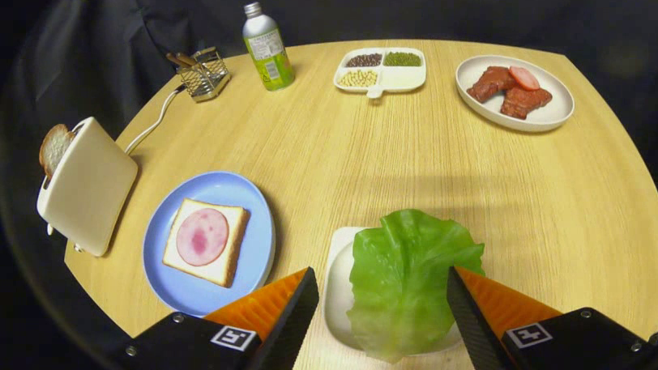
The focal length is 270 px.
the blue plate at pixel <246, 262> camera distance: 27.4 cm
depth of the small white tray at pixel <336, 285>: 24.1 cm
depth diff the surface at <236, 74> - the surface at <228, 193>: 25.1 cm
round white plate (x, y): <533, 115>
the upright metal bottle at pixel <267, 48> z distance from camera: 39.7 cm
